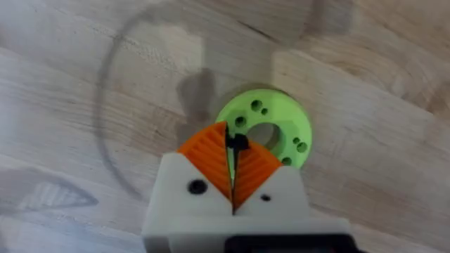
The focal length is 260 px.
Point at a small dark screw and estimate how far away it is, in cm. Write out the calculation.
Position in the image: (197, 186)
Edges: (188, 186), (207, 186)
Size in the image = 207 - 188 = 19 px
Real size ≈ 1.1 cm
Depth = focal length · real size / size in the image = 260 · 1.1 / 19 = 15.1 cm
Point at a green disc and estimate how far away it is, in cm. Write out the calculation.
Position in the image: (263, 105)
Edges: (230, 100), (311, 142)
Size in the image = √((311 - 230)² + (142 - 100)²) = 91 px
Real size ≈ 8.1 cm
Depth = focal length · real size / size in the image = 260 · 8.1 / 91 = 23.1 cm
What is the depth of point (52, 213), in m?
0.25
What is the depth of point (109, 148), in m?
0.23
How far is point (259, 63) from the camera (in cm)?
22.0
